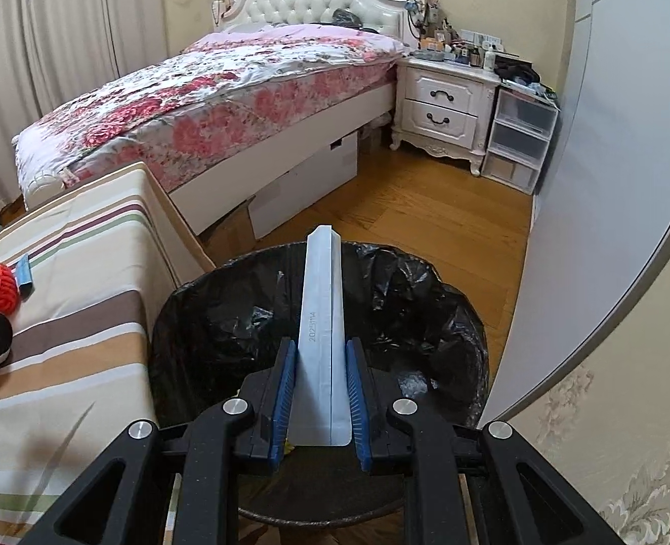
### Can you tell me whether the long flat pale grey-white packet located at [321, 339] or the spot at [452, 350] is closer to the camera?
long flat pale grey-white packet located at [321, 339]

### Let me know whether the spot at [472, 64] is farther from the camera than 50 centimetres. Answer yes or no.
yes

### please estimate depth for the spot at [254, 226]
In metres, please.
1.112

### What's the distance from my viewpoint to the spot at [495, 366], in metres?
0.794

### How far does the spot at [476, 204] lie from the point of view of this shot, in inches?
52.6

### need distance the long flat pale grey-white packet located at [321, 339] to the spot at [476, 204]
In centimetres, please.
142.3

